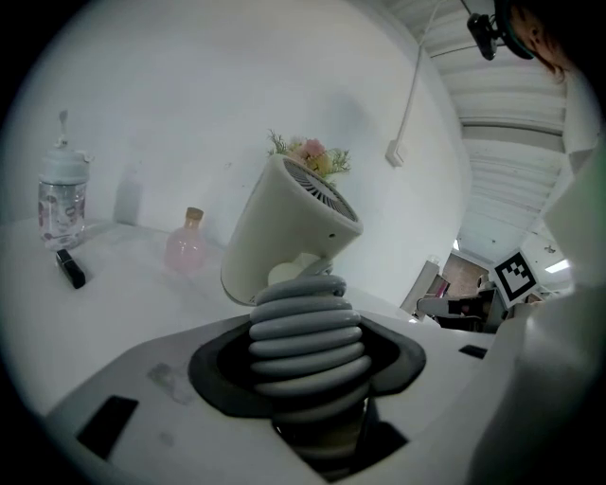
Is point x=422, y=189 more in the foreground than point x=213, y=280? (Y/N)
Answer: N
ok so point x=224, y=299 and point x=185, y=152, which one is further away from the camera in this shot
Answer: point x=185, y=152
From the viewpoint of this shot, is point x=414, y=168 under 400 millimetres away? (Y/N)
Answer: N
